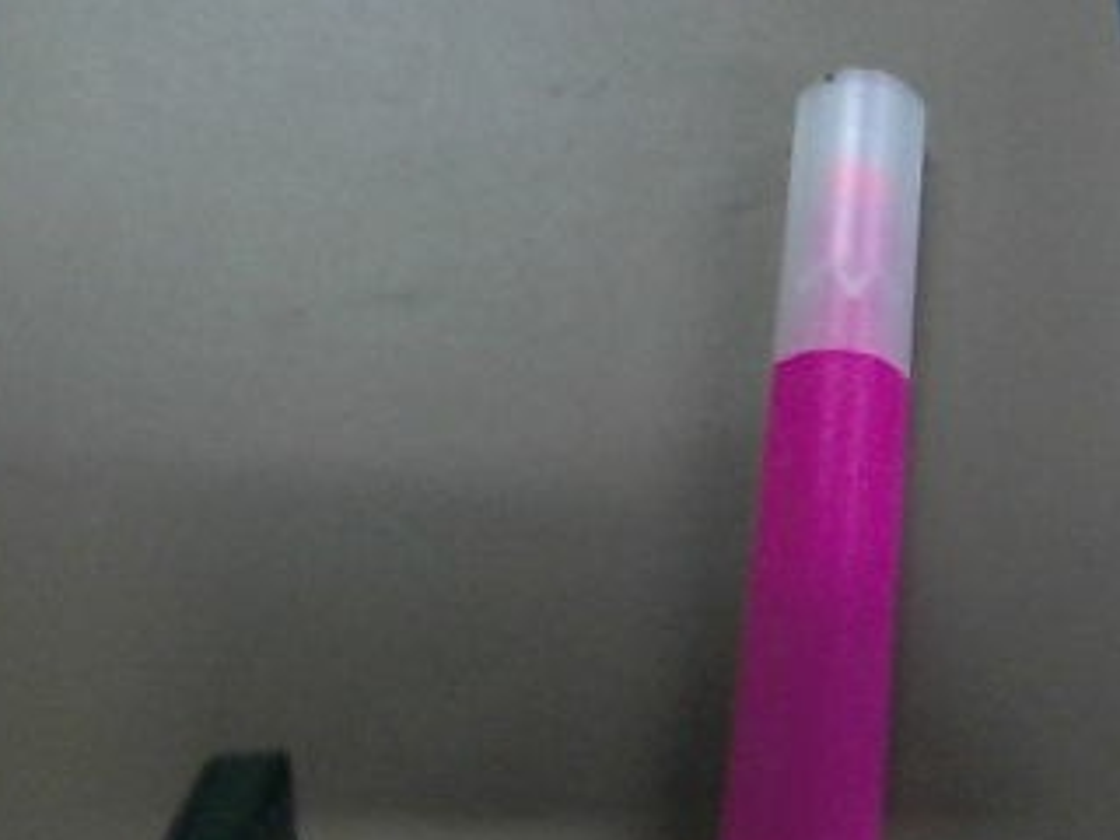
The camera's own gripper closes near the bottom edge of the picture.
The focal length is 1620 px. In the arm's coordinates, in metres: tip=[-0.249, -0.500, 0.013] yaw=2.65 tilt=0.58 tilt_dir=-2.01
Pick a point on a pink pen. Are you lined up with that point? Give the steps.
Pink pen: pixel (806, 785)
Where the gripper would land: (753, 807)
Gap right in the picture: about 0.005 m
Gap up in the picture: about 0.001 m
Picture right, in the arm's axes = (cos(yaw), sin(yaw)) = (cos(2.65), sin(2.65)) = (-0.882, 0.472)
Picture up, in the arm's axes = (-sin(yaw), cos(yaw)) = (-0.472, -0.882)
Move = gap right * picture right + gap up * picture up = 0.005 * (-0.882, 0.472) + 0.001 * (-0.472, -0.882) = (-0.005, 0.001) m
Goal = tip + move = (-0.249, -0.500) + (-0.005, 0.001) = (-0.254, -0.499) m
Length of the move = sqrt((-0.005)^2 + 0.001^2) = 0.005 m
Lined up (within 0.02 m)? 0.005 < 0.02, so yes
